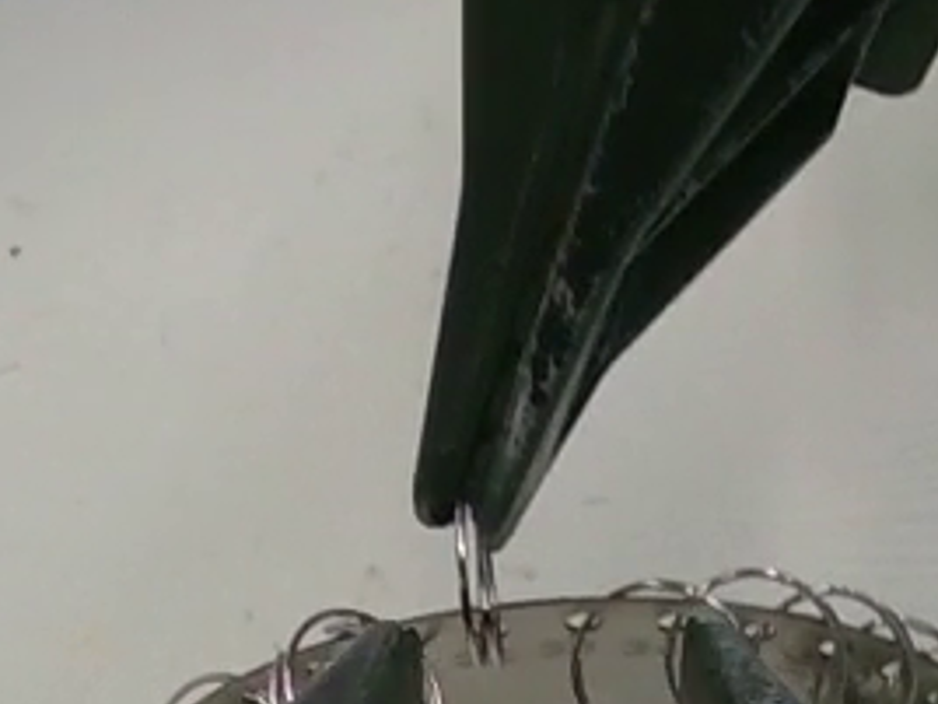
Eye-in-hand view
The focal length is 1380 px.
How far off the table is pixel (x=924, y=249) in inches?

Its height is 0.0 inches.

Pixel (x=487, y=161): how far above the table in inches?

Its height is 8.7 inches.

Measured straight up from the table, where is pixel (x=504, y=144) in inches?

It's 8.8 inches up.

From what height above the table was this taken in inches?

The camera is at 12.0 inches.

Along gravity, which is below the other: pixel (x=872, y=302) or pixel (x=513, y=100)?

Pixel (x=872, y=302) is lower.

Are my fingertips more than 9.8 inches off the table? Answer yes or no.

No

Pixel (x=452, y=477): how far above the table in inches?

It's 7.6 inches up.

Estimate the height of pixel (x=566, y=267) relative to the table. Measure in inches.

Its height is 8.3 inches.

